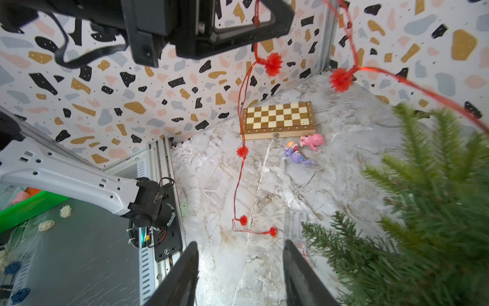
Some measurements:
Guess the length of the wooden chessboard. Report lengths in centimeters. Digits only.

23.0

